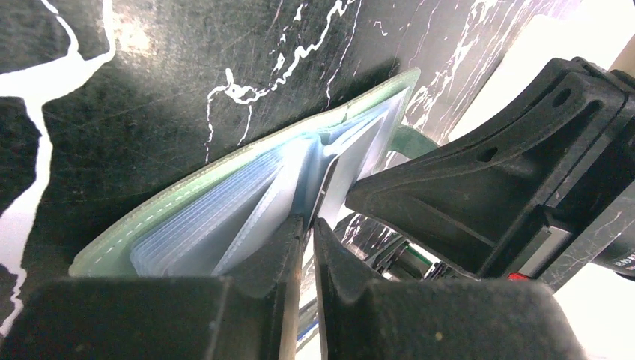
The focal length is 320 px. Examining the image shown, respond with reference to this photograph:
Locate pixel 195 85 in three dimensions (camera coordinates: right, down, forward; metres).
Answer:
(-0.028, -0.023, 0.077)

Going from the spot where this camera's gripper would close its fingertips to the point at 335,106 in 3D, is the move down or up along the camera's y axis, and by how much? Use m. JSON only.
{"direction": "up", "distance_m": 0.049}

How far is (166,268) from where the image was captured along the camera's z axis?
3.27 inches

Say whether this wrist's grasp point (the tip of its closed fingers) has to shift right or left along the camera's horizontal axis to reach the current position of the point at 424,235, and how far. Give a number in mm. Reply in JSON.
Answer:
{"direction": "right", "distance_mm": 63}

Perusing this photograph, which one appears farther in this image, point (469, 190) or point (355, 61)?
point (469, 190)

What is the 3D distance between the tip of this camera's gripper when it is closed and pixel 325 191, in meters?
0.02

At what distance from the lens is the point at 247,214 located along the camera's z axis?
108mm

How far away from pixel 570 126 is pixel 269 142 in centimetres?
11.2

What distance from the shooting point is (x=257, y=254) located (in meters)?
0.10

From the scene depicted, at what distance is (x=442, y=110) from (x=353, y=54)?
0.17 m

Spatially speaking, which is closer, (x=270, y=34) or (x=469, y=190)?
(x=270, y=34)

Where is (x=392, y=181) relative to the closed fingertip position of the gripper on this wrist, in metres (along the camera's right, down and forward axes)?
(0.044, -0.019, 0.020)

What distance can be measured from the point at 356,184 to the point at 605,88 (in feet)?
0.37

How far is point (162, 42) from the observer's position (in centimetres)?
6.5

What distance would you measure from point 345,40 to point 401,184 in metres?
0.08

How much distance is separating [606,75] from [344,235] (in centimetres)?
18.3

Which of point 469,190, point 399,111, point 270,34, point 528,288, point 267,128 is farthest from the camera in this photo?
point 399,111

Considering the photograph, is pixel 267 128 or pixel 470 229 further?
pixel 470 229

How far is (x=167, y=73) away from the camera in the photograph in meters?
0.07

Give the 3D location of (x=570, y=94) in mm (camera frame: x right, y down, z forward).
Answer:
(95, -33, 117)

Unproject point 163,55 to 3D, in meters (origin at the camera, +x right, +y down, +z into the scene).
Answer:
(-0.031, -0.027, 0.067)

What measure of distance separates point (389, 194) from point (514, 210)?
5.8 cm

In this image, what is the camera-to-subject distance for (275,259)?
0.300 ft

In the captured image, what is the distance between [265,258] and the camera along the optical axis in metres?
0.09

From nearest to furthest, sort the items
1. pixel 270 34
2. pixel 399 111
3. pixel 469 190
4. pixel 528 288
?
pixel 528 288, pixel 270 34, pixel 469 190, pixel 399 111

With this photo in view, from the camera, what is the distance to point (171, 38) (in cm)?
6.6

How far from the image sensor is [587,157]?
0.386ft
